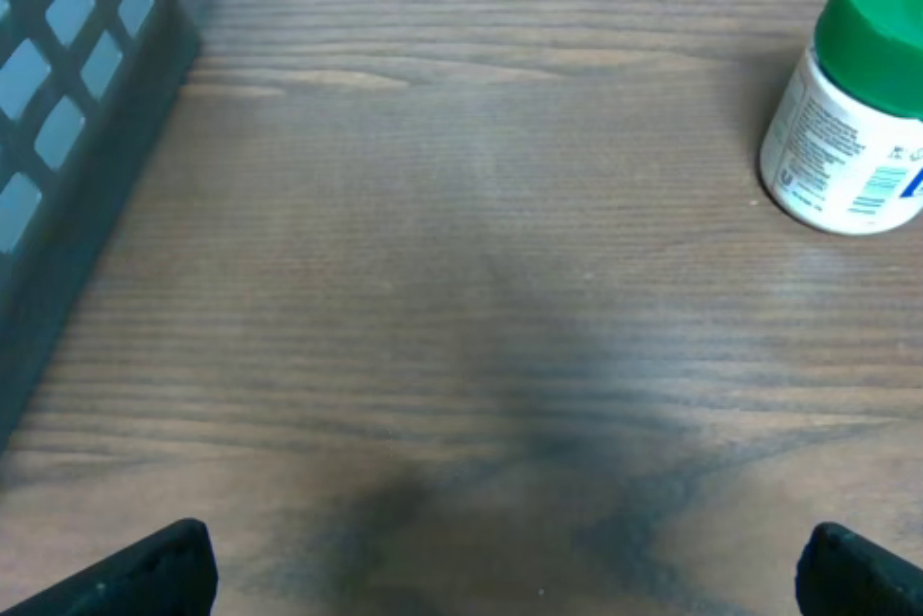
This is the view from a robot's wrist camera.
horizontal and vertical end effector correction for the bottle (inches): right: 5 and up: 3
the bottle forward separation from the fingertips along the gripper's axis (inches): 5
